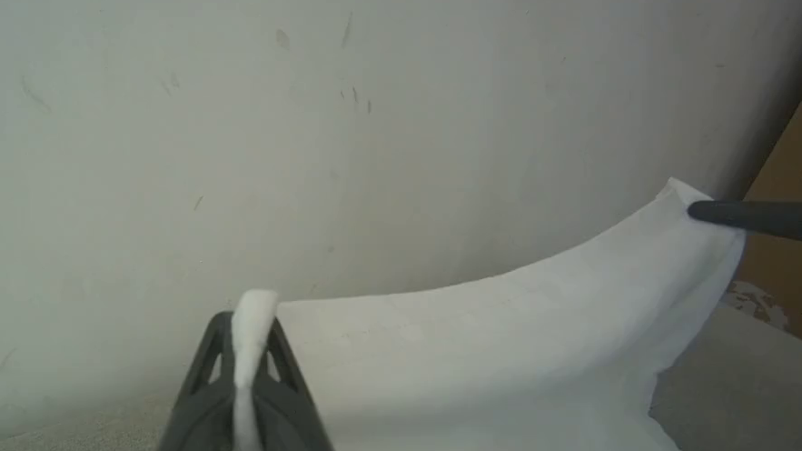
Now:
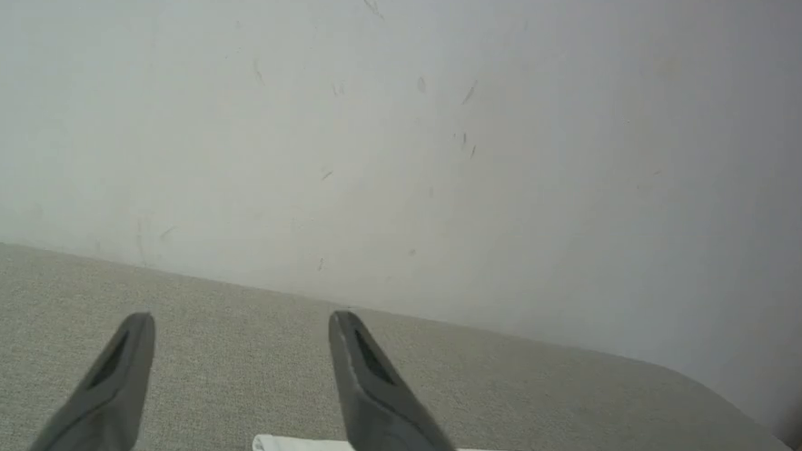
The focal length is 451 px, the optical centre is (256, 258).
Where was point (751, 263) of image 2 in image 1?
[689, 142]
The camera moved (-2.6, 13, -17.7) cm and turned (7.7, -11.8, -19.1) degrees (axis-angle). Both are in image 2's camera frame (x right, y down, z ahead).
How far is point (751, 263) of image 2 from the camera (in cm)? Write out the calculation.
Same point in image 1: (689, 142)
Lens distortion: too large to triangulate
Estimated depth ≈ 64.5 cm
